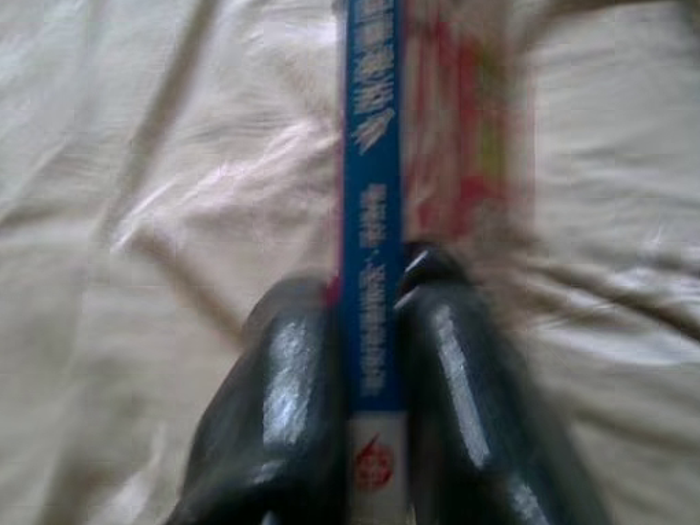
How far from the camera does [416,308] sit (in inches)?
3.00

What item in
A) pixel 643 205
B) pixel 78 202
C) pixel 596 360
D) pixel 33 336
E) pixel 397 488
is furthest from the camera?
pixel 78 202

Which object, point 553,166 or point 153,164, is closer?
point 553,166

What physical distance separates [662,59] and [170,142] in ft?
1.16

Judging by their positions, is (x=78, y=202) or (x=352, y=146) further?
(x=78, y=202)

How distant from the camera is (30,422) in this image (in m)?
0.32

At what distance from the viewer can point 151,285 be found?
349 mm

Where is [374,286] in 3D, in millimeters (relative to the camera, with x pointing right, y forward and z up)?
(3, 80, -3)

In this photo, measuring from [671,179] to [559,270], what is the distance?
0.274 feet

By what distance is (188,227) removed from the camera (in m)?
0.37

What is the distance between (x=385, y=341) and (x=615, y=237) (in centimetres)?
24.6

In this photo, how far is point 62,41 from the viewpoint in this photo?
580mm

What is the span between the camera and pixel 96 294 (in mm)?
357

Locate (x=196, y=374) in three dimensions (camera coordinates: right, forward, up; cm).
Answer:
(-8.5, 30.6, -6.2)

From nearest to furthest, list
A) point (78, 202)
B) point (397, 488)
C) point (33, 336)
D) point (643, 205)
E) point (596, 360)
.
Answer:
point (397, 488)
point (596, 360)
point (643, 205)
point (33, 336)
point (78, 202)

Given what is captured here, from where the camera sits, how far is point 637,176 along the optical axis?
30.4 centimetres

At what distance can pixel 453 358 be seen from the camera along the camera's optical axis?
67mm

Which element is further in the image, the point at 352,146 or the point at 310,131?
the point at 310,131

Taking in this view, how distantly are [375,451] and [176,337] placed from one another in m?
0.27

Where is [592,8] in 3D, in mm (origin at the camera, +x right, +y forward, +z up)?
(176, 398, 184)

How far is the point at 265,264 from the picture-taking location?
13.22 inches

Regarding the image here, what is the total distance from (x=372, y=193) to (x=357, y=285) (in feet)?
0.04

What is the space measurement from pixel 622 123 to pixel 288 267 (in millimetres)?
219
